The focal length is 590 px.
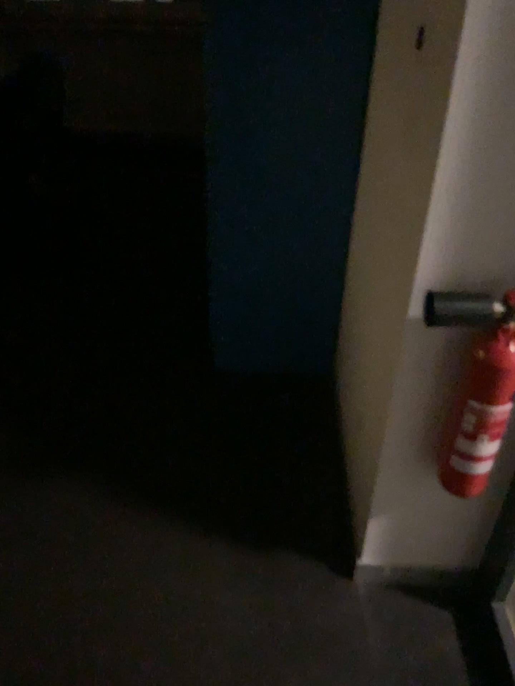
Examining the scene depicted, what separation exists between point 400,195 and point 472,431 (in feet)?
1.70

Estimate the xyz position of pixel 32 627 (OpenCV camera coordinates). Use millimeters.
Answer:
(-562, 732, 1470)

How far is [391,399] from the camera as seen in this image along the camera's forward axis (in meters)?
1.31

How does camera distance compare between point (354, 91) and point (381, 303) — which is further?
point (354, 91)

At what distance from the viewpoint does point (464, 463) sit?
1232 mm

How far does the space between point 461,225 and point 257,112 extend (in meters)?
1.01

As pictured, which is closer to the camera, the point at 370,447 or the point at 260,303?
the point at 370,447

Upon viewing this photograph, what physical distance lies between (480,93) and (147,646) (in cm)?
140

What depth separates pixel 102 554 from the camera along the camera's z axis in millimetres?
1646

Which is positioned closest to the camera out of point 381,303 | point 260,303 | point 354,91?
point 381,303

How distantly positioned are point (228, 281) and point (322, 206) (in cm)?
45

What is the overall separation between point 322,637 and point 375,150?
1.29 meters

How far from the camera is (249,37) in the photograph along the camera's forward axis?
1.73 metres

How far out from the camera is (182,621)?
1487 mm

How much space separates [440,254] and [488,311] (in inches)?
5.3

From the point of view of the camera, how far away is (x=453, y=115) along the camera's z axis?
37.2 inches

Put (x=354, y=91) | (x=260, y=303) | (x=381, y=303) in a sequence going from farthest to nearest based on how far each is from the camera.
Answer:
(x=260, y=303), (x=354, y=91), (x=381, y=303)

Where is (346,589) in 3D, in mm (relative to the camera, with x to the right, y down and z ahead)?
(241, 683, 1575)

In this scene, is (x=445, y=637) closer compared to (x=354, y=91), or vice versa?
(x=445, y=637)

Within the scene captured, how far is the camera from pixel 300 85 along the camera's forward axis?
180cm

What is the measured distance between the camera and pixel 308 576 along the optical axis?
161cm

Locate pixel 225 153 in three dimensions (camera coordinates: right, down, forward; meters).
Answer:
(-0.10, -0.60, 1.92)

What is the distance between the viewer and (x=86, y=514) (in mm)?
1764
